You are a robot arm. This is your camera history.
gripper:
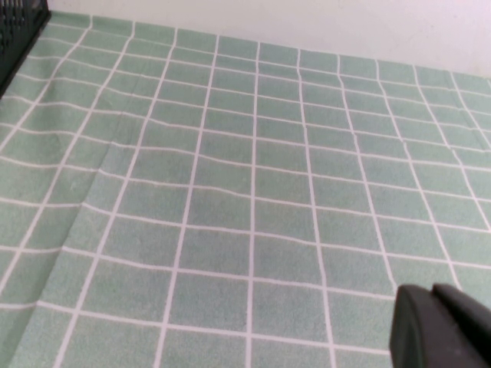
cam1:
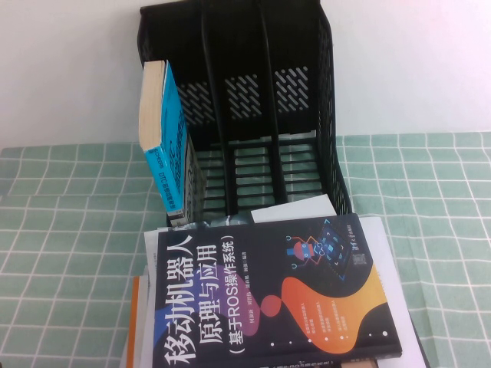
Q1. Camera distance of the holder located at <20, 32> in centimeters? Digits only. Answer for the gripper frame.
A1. 50.0

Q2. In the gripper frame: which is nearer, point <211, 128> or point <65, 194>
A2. point <65, 194>

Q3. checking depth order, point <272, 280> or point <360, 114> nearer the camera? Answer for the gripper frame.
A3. point <272, 280>

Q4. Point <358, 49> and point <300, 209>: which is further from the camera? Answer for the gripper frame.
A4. point <358, 49>

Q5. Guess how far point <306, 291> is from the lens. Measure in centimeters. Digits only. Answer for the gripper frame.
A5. 33.2

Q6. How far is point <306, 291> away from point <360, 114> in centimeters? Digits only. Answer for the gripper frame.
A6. 27.1

